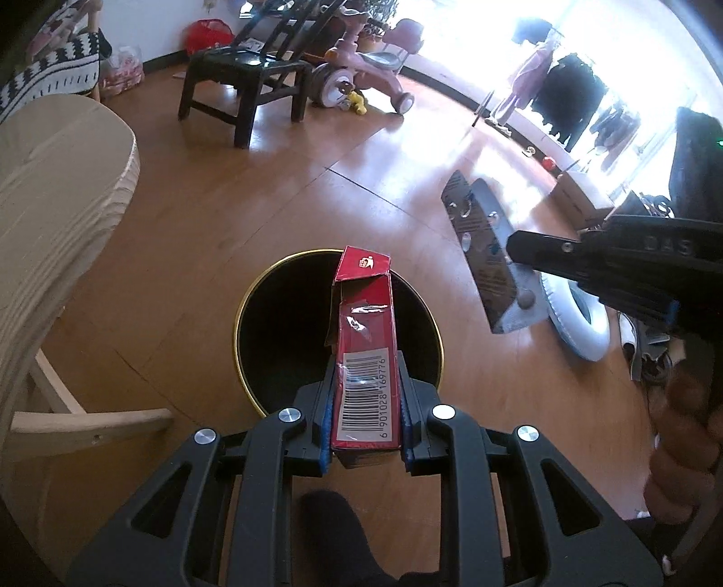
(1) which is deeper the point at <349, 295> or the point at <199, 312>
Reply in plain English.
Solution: The point at <199, 312> is further away.
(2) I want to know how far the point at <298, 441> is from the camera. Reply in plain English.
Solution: 0.069 m, roughly.
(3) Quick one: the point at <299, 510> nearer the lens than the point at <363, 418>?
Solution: No
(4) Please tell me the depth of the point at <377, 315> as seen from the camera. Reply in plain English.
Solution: Depth: 0.111 m.
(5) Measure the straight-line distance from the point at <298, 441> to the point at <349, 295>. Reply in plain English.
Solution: About 0.066 m.
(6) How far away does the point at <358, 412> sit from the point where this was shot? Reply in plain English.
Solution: Looks like 0.085 m.
